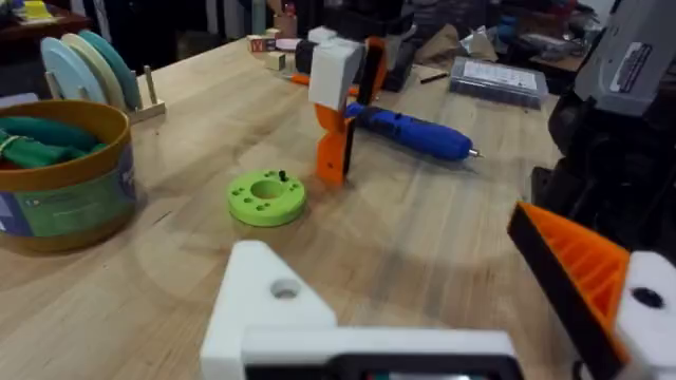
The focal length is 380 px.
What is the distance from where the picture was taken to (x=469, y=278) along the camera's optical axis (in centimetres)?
38.5

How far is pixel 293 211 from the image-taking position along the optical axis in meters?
0.416

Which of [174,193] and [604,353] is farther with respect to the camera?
[174,193]

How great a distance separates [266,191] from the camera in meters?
0.453

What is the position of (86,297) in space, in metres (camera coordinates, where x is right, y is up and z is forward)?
(-0.210, -0.087, 0.324)

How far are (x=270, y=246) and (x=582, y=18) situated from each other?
1676 mm

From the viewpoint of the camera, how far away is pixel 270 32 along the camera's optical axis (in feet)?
3.115

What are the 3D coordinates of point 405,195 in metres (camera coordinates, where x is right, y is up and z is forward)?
(0.089, -0.002, 0.488)

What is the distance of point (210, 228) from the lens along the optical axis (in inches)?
15.95

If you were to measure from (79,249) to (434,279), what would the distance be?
0.342 m

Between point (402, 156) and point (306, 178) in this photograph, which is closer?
point (306, 178)

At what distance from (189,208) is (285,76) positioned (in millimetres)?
451

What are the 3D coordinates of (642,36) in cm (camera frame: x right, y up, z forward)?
(25.7, 13.2, 32.1)

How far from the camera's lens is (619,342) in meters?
0.134

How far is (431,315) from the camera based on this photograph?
344 mm

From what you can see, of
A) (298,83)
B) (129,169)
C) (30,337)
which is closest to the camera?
(30,337)

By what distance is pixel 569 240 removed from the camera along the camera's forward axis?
6.93 inches

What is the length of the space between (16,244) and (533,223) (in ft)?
1.359

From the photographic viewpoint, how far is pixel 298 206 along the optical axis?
0.421m

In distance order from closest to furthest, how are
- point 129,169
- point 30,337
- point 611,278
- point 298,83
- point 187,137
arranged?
point 611,278 → point 30,337 → point 129,169 → point 187,137 → point 298,83

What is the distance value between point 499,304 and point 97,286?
1.187ft

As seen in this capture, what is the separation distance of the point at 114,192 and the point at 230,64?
53.7cm

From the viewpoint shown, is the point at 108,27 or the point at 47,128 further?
the point at 108,27
